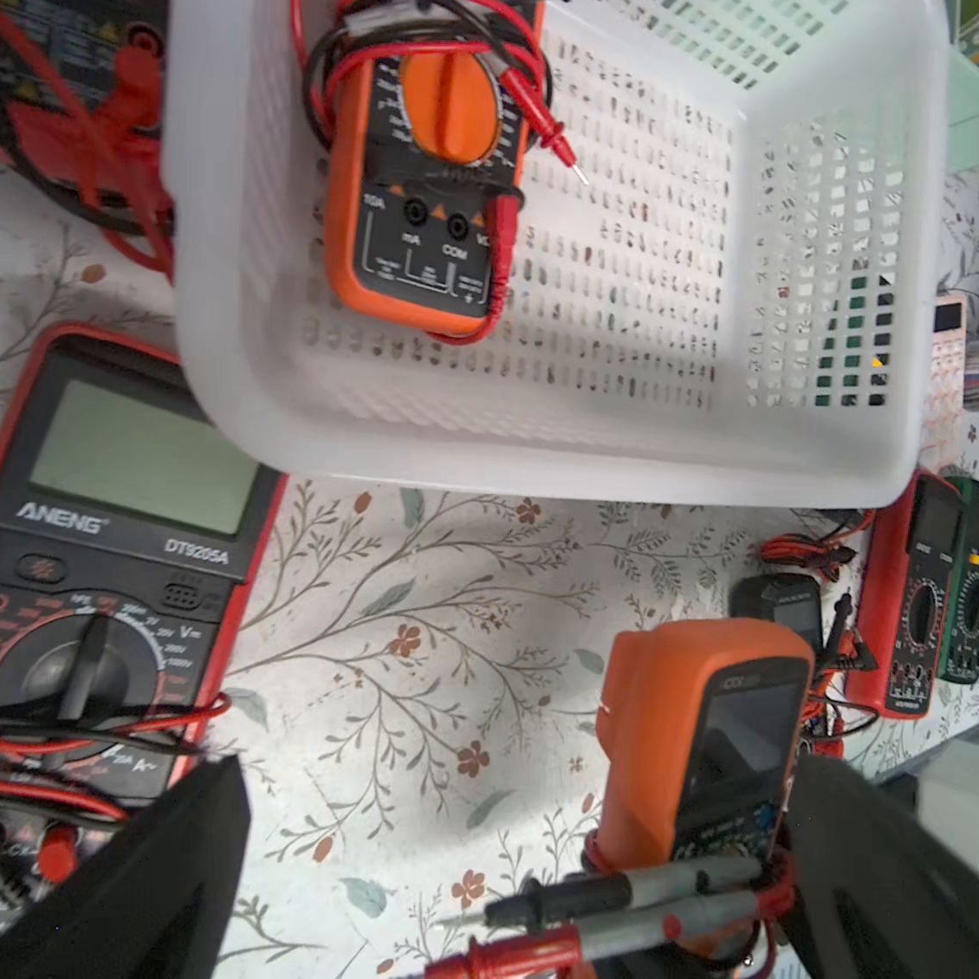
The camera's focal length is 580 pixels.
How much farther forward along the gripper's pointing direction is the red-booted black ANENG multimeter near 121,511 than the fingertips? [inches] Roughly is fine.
4 in ahead.
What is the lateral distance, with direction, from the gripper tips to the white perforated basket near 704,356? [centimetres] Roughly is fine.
12 cm to the right, approximately.
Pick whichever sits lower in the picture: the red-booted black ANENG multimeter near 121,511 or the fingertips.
In the picture, the fingertips appear lower than the red-booted black ANENG multimeter near 121,511.
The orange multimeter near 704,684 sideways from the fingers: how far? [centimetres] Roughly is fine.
From here, 6 cm to the right.
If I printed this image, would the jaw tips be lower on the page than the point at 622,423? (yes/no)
Yes.
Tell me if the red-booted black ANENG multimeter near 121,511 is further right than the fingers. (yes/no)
no
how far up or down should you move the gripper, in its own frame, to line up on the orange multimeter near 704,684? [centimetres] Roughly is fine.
The gripper should go 6 cm down.
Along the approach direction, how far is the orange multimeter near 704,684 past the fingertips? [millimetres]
Approx. 77 mm.
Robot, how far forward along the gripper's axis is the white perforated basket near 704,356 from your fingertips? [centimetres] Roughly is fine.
About 29 cm, forward only.
